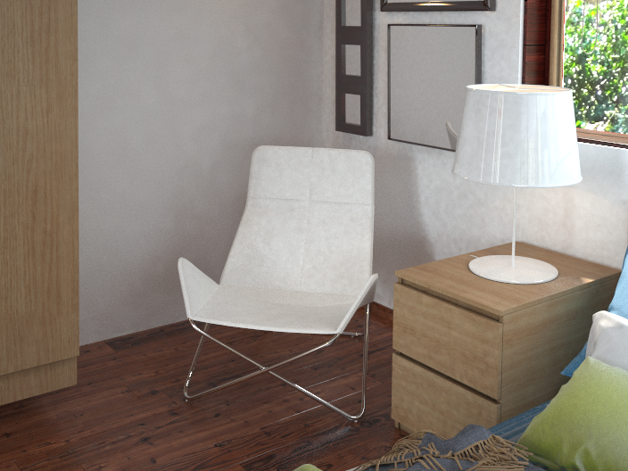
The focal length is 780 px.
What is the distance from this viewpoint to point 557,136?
230 centimetres

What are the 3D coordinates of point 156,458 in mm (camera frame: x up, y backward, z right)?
(-645, -2510, -467)

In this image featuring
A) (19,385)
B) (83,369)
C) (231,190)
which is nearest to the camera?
(19,385)

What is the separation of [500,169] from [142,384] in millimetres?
1512

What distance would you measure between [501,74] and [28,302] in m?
1.80

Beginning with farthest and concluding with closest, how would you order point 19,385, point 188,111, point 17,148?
1. point 188,111
2. point 19,385
3. point 17,148

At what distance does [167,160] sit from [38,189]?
0.94 metres

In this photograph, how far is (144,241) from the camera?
3339 millimetres

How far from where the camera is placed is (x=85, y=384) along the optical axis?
9.72 ft

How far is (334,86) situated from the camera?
365 centimetres

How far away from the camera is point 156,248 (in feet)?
11.1

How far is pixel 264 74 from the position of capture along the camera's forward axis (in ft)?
11.5

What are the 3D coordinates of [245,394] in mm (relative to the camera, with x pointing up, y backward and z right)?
(-541, -2897, -237)

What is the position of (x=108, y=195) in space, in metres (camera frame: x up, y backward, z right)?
(0.16, -3.19, -0.83)

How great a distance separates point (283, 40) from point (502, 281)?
1.65 metres

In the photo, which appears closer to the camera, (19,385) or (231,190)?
(19,385)

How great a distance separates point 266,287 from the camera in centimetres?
309

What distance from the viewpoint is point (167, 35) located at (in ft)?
10.4

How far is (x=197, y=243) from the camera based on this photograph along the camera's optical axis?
350 centimetres

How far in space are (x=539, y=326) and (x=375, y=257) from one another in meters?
1.33

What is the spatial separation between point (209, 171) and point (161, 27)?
0.67 meters

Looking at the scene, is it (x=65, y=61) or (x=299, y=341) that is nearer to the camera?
(x=65, y=61)

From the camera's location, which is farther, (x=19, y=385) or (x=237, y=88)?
(x=237, y=88)
